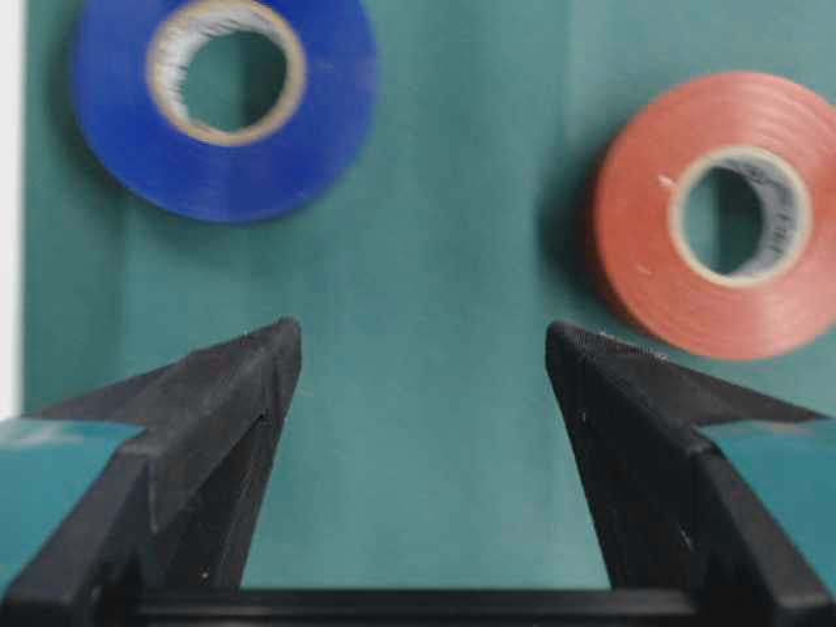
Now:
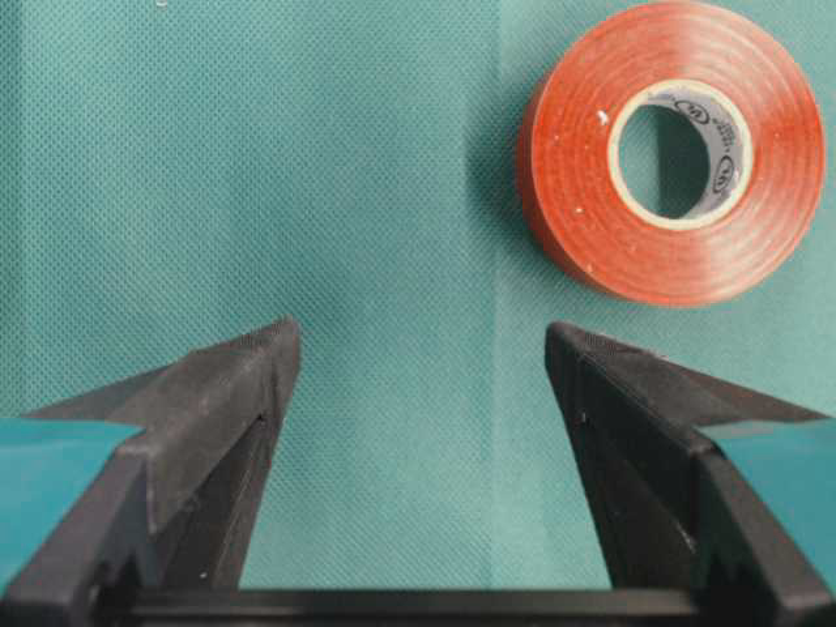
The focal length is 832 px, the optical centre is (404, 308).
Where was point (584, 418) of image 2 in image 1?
on the gripper
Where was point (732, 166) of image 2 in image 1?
[790, 226]
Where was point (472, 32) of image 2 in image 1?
[540, 100]
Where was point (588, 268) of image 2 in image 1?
[649, 322]
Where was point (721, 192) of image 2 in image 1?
[779, 251]
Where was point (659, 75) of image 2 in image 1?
[720, 141]
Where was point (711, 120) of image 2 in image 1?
[770, 182]
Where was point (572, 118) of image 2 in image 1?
[636, 181]
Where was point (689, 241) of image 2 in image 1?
[746, 297]
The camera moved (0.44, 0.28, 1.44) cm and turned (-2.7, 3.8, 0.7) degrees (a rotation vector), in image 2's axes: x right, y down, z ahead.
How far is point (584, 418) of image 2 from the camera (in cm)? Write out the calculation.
In image 1: it moves with the camera, so can't triangulate
Estimated depth ≈ 14.7 cm
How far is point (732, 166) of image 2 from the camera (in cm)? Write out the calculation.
In image 1: (790, 226)
Lens distortion: small
Corrected for the turn = (790, 226) rotated by (2.7, -3.8, -0.7) degrees = (726, 185)
Parallax in y = 185 − 166 = 19 px
Pixels from centre = 185 − 308 = -123 px
Depth = (focal length × move down − pixels from centre × move ahead) ÷ parallax = (832 × 0.28 − (-123) × 1.44) ÷ 19 = (232.96 − (-177.12)) ÷ 19 = 410.08 ÷ 19 = 21.6 cm
